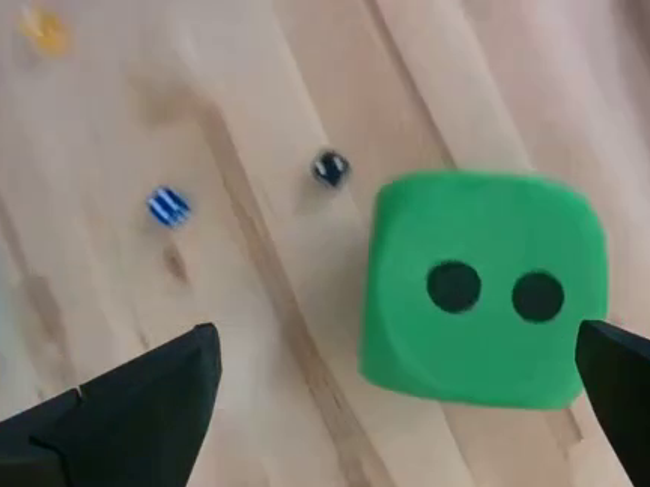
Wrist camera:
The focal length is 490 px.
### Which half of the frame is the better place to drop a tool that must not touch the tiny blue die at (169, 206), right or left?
right

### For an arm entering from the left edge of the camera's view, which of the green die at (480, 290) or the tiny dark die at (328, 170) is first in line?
the tiny dark die

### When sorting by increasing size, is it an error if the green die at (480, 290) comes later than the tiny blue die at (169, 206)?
no

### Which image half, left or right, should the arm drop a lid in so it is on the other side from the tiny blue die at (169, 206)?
right

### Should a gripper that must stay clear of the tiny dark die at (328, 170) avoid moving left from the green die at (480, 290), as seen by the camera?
yes

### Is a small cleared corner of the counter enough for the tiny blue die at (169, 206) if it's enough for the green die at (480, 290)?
yes

